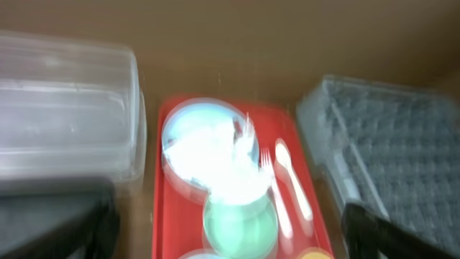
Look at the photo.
- finger alignment to the red serving tray near (177, 213): Left 8.4 cm and down 21.0 cm
- the red serving tray near (177, 213) axial distance ahead of gripper: 20.4 cm
